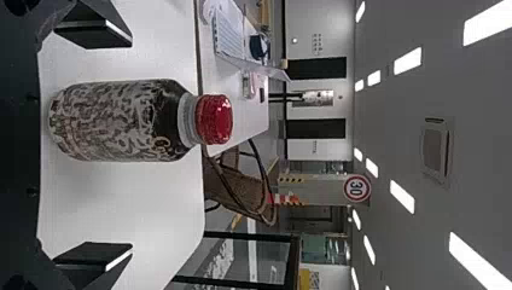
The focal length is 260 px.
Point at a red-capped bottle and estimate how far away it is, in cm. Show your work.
Position in the image: (124, 121)
Opposite edges: (48, 120), (232, 120)
Size in pixels = 232 - 48 = 184 px
Physical size ≈ 13.6 cm
Depth = focal length · physical size / size in pixels = 260 · 13.6 / 184 = 19.2 cm
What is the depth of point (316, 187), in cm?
506.5
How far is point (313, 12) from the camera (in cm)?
743.1
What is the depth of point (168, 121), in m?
0.184
